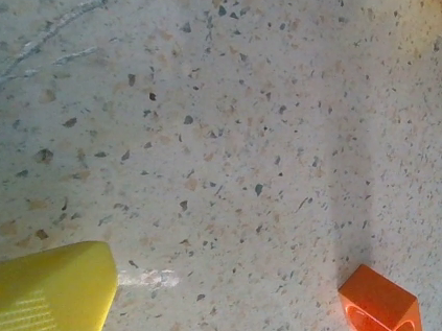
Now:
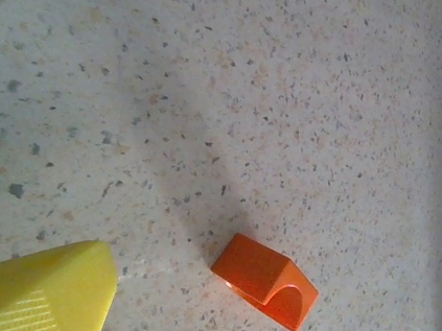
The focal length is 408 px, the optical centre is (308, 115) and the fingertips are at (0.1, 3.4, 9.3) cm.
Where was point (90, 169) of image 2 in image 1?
[299, 184]
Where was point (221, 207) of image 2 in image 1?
[359, 238]
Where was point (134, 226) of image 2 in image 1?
[307, 238]
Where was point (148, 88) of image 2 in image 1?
[348, 128]
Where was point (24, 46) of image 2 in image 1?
[296, 81]
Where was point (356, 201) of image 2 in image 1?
[440, 260]
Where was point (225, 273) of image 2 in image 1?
[352, 296]
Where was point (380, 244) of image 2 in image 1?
out of view
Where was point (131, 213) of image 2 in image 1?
[309, 227]
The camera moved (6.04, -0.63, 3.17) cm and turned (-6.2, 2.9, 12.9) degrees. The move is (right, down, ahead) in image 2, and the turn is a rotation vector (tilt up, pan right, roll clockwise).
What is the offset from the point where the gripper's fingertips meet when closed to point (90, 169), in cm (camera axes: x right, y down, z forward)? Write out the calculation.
In image 1: (299, 184)
Lens distortion: small
Without the rotation = (299, 184) rotated by (6.2, -2.9, -12.9) degrees = (289, 142)
Shift in x = 289 - 90 = 199 px
Pixels from centre = 289 - 308 = -19 px
Depth = (focal length × move right - pixels from centre × move ahead) / shift = (408 × 6.04 - (-19) × 3.17) / 199 = (2464.32 - (-60.23)) / 199 = 2524.55 / 199 = 12.7 cm
Right of the camera = (x - centre x) × depth / focal length = (90 - 308) × 12.7 / 408 = -6.8 cm
Down from the camera = (y - centre y) × depth / focal length = (169 - 115) × 12.7 / 408 = 1.7 cm
Offset = (right, down, depth) - fingertips = (-6.8, 1.7, 12.7) - (0.1, 3.4, 9.3) = (-6.9, -1.7, 3.4) cm
Would the fingertips close on that exact spot? no
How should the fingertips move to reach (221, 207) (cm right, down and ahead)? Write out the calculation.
In image 1: (359, 238)
Lens distortion: small
Without the rotation = (359, 238) rotated by (6.2, -2.9, -12.9) degrees = (358, 179)
Shift in x = 358 - 221 = 137 px
Pixels from centre = 358 - 308 = 50 px
Depth = (focal length × move right - pixels from centre × move ahead) / shift = (408 × 6.04 - 50 × 3.17) / 137 = (2464.32 - 158.5) / 137 = 2305.82 / 137 = 16.8 cm
Right of the camera = (x - centre x) × depth / focal length = (221 - 308) × 16.8 / 408 = -3.6 cm
Down from the camera = (y - centre y) × depth / focal length = (207 - 115) × 16.8 / 408 = 3.8 cm
Offset = (right, down, depth) - fingertips = (-3.6, 3.8, 16.8) - (0.1, 3.4, 9.3) = (-3.7, 0.4, 7.5) cm
Would the fingertips close on that exact spot? no
